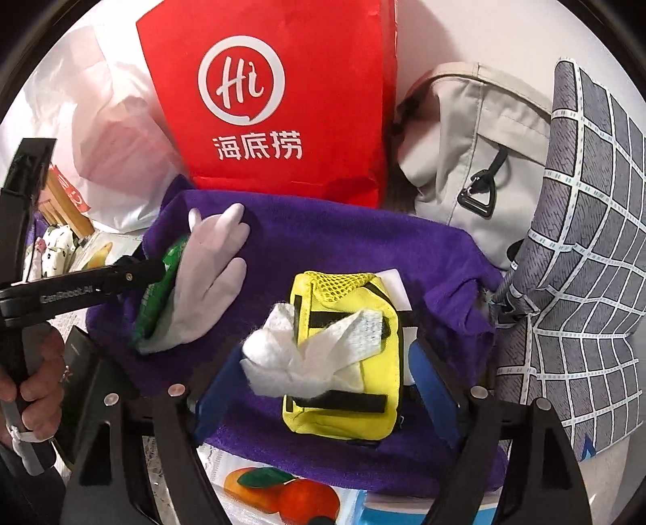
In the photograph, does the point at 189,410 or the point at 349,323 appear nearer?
the point at 189,410

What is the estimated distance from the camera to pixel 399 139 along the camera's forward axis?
0.205 metres

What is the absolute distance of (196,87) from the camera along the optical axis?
153 mm

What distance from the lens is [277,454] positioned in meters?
0.112

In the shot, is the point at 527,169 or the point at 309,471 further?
the point at 527,169

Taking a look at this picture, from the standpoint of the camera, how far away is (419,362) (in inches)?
3.78

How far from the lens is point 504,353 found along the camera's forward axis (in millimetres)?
143

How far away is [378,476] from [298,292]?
0.405 feet

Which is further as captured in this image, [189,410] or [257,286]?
[257,286]

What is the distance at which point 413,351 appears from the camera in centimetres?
10.3

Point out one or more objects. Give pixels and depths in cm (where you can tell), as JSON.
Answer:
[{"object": "grey checked cushion", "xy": [586, 263]}, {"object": "white glove", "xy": [206, 283], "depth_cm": 19.4}, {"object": "green snack packet", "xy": [162, 291], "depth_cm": 18.8}, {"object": "beige bag", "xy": [477, 141], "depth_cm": 15.2}, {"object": "yellow pouch", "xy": [382, 374], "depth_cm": 12.8}, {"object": "crumpled white tissue", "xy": [311, 355], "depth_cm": 12.5}]

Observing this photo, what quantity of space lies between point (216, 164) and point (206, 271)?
0.120 m

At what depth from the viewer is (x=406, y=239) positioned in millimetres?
212

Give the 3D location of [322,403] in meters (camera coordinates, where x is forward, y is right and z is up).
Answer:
(0.129, -0.003, -0.074)

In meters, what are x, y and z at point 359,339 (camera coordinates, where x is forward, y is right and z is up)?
(0.132, 0.017, -0.036)

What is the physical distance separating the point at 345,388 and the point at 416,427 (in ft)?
0.173

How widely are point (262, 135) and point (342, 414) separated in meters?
0.217

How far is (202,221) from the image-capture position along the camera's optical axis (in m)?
0.217
